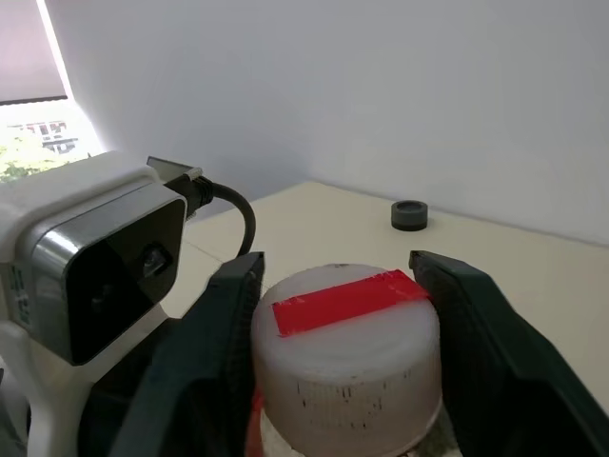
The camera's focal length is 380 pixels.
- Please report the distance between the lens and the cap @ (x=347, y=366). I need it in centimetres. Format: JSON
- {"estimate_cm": 6.8}
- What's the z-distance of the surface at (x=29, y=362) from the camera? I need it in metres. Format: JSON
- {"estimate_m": 0.091}
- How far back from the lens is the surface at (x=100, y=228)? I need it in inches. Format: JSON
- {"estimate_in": 3.2}
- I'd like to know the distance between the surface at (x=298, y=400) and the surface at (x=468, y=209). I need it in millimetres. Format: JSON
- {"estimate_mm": 632}
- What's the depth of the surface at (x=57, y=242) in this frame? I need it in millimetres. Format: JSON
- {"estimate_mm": 76}
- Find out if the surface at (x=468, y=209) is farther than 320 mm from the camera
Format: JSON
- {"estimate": true}
